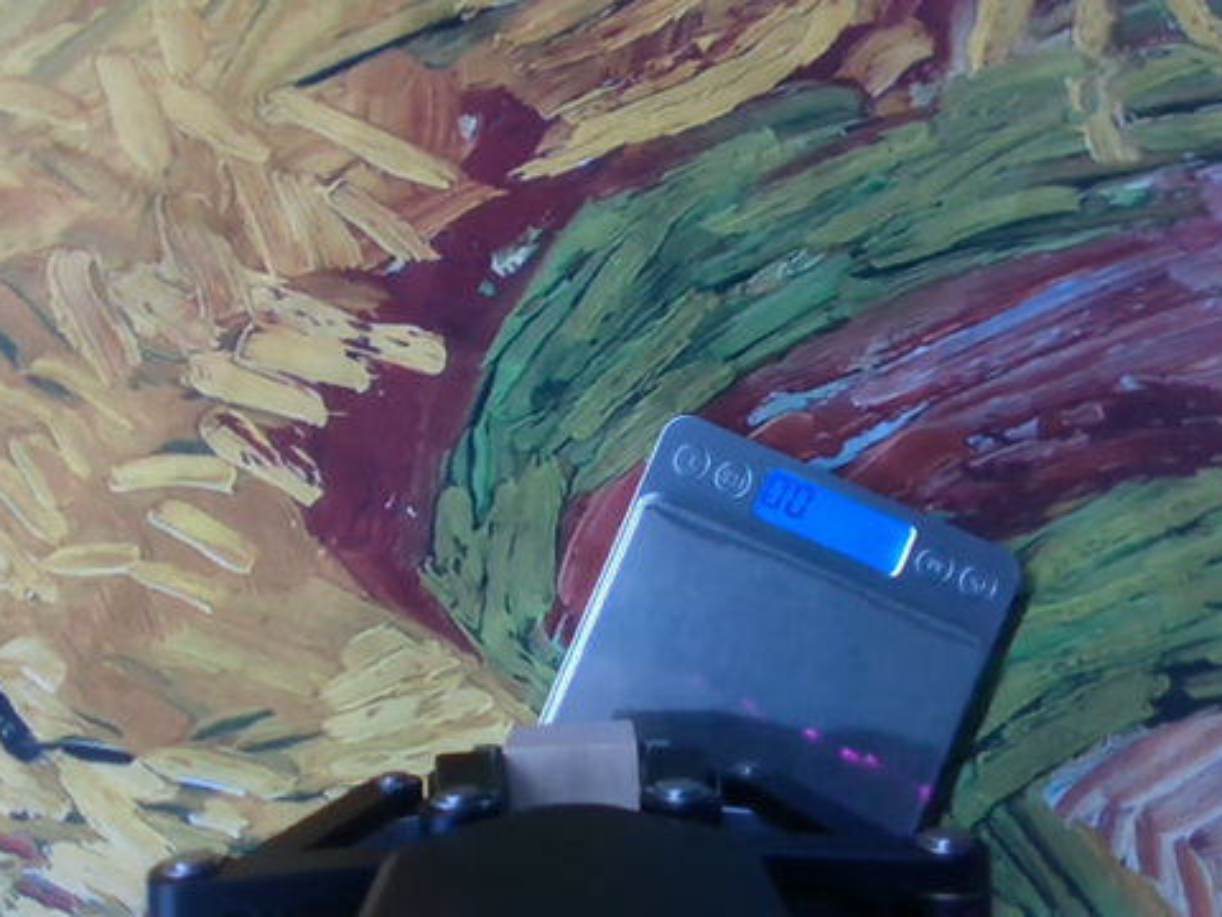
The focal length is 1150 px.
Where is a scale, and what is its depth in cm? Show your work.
Location: (795, 620)
Edge pixels: (606, 564), (968, 715)
Span in pixels = sqrt((968 - 606)^2 + (715 - 564)^2) = 392 px
Physical span ≈ 10.6 cm
Depth = focal length * physical span / span in pixels = 1150 * 10.6 / 392 = 31.1 cm
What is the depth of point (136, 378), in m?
0.330
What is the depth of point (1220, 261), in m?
0.324
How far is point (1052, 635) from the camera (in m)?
0.322
